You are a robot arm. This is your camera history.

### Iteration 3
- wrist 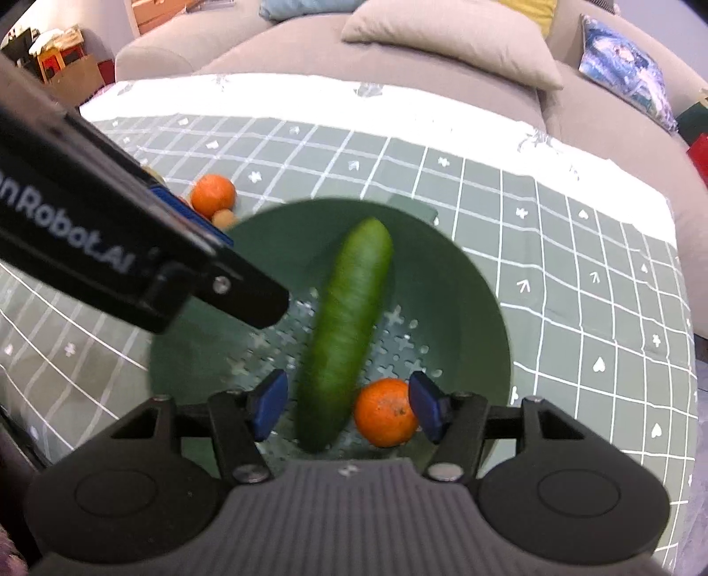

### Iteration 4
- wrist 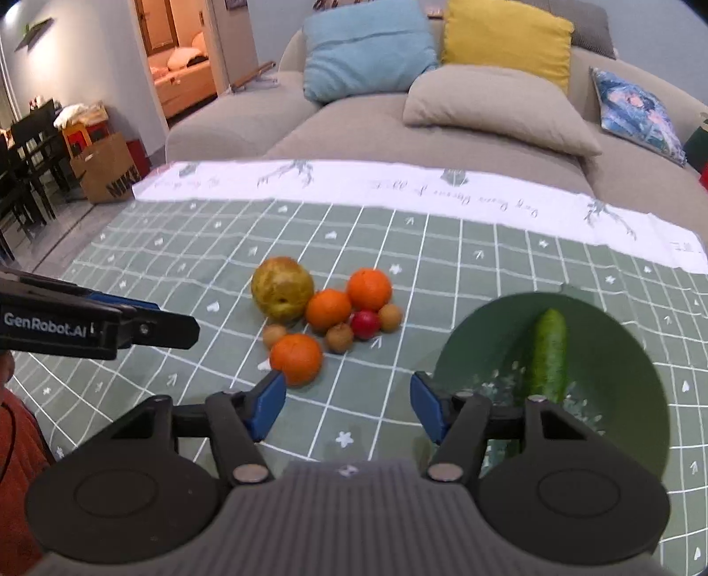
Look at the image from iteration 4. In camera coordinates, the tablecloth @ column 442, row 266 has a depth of 0.373 m.
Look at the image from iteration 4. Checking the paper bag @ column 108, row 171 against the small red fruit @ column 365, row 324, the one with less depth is the small red fruit.
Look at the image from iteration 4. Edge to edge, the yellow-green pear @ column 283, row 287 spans 0.062 m.
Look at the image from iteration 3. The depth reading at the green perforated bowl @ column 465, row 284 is 0.191 m.
